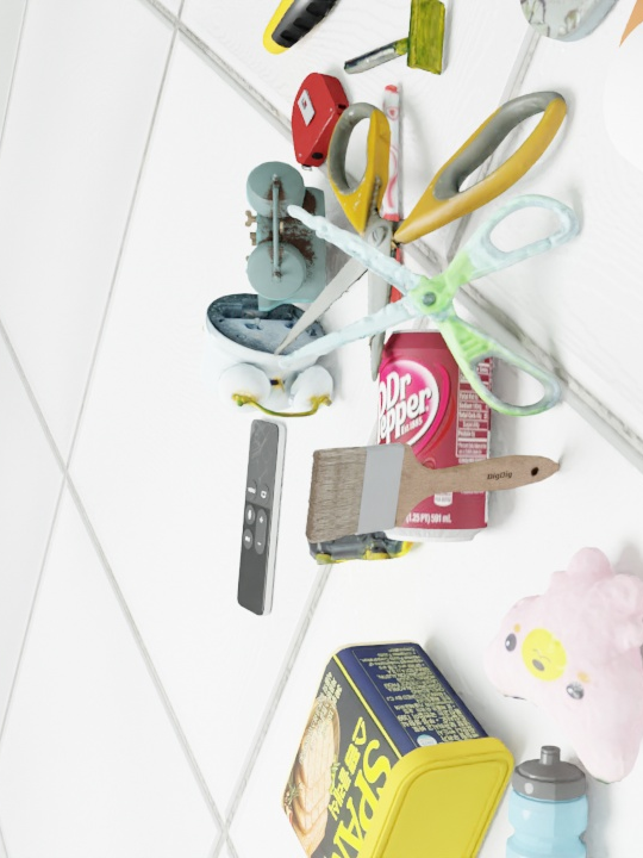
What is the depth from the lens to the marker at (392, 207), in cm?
69.5
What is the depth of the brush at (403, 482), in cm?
53.4
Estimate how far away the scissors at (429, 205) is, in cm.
62.7
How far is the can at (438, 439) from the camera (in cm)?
60.8
